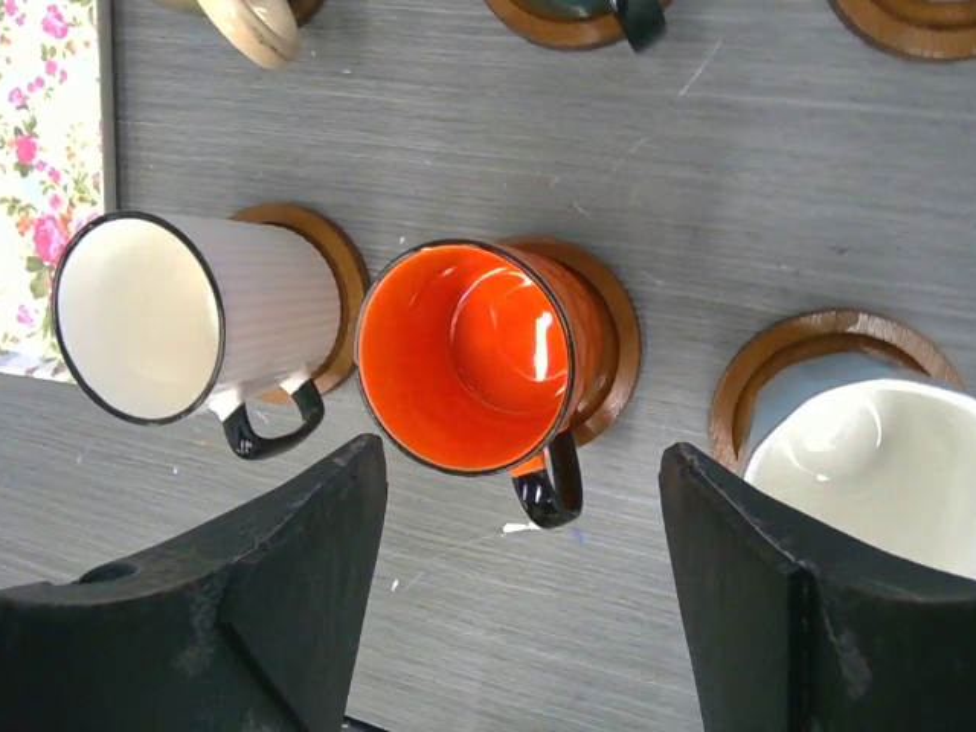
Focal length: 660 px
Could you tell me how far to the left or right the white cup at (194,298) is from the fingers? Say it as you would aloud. left fourteen centimetres
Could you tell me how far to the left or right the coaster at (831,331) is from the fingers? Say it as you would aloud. right thirteen centimetres
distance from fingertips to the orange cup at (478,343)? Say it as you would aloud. eighteen centimetres
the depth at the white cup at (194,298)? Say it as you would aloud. twenty-eight centimetres
